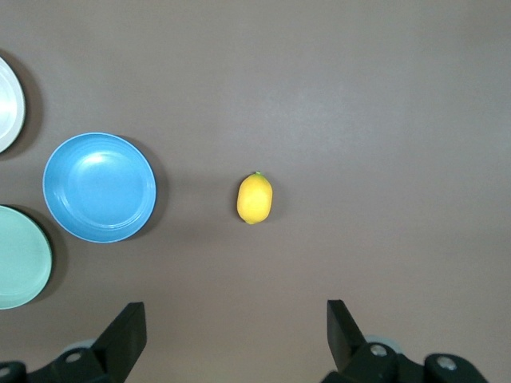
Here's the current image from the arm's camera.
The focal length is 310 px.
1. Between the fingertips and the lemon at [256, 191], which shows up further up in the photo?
the lemon at [256, 191]
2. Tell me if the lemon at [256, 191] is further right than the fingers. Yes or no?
yes
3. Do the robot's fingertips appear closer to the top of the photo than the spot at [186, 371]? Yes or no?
yes
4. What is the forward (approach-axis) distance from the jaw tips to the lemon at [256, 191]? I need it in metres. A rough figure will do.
~0.36 metres
